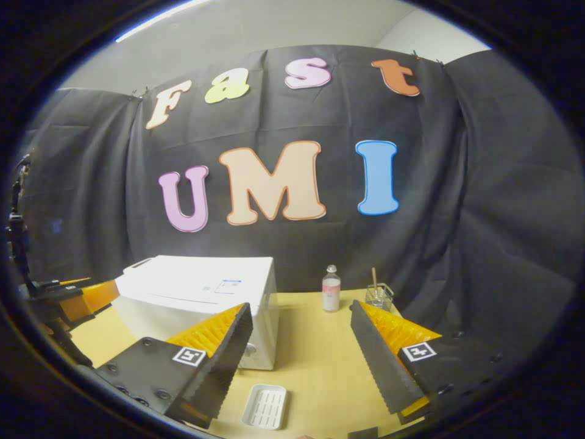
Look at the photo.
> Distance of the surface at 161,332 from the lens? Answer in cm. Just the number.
29.4
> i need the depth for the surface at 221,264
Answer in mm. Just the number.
487
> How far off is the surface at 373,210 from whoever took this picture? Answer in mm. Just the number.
635
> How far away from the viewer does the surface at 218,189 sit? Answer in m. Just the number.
0.679
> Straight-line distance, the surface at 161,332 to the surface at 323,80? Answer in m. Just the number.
1.023
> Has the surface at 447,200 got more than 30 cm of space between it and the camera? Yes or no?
Yes
